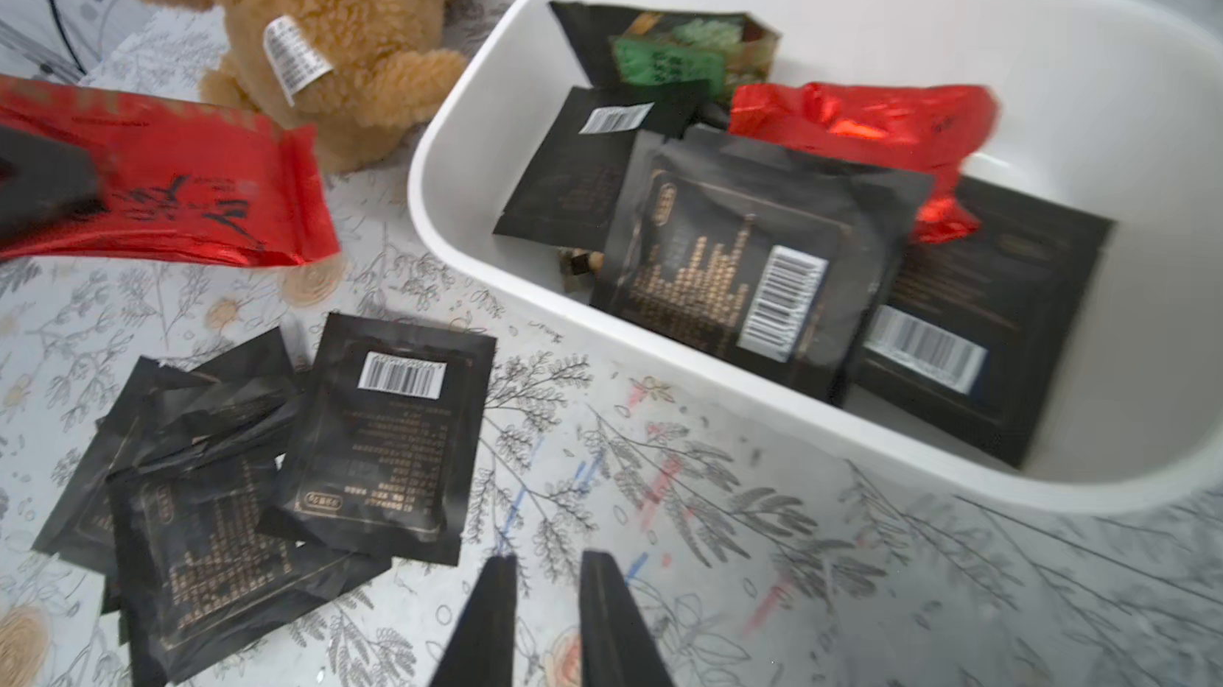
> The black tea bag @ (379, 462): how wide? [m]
0.077 metres
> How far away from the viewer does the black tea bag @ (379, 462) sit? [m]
0.205 metres
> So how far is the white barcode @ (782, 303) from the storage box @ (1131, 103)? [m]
0.125 metres
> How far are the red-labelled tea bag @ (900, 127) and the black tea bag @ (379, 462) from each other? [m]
0.227 metres
